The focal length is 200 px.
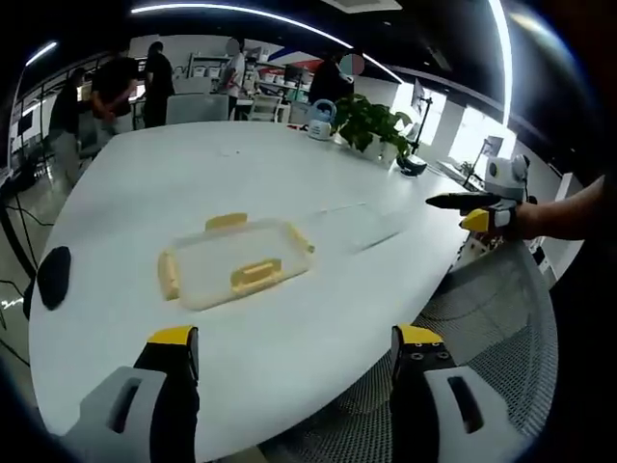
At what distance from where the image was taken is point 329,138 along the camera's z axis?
974 mm

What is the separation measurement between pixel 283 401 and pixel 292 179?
0.437 m

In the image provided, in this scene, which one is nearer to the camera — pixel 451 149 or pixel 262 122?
pixel 262 122

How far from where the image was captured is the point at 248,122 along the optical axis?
1045 millimetres

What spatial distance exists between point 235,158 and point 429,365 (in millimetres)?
580

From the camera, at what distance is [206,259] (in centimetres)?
23.4

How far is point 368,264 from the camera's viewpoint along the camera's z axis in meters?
0.298

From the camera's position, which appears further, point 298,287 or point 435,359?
point 298,287

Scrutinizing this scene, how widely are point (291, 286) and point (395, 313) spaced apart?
5.54 inches

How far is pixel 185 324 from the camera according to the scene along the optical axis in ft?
0.538

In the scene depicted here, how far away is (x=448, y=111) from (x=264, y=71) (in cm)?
515.1

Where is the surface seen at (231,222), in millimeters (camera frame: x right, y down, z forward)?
(-101, -15, 273)

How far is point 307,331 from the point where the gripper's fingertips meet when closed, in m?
0.086

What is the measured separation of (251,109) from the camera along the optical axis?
2.561 meters

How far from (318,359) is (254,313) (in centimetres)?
8.1

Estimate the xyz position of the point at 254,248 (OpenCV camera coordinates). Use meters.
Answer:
(-0.068, 0.020, 0.270)

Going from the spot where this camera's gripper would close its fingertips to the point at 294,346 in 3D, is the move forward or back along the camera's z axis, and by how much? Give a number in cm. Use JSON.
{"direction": "forward", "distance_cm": 5.3}

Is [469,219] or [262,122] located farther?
[262,122]

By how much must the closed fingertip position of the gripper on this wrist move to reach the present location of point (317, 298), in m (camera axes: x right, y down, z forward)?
(0.018, 0.026, 0.107)

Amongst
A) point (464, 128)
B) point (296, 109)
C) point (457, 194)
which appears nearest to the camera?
point (457, 194)

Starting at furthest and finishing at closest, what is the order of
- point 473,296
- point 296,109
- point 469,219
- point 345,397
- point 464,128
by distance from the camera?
point 464,128, point 296,109, point 473,296, point 469,219, point 345,397

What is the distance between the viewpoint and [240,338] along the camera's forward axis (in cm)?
17.1

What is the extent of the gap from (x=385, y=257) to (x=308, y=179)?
10.75 inches

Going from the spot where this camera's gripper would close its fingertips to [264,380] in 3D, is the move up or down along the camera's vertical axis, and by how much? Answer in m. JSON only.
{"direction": "down", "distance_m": 0.079}

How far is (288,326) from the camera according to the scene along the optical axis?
194mm

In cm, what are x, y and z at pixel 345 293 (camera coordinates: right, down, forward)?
(5.2, 7.5, 24.5)

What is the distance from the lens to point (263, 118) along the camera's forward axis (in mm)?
2700
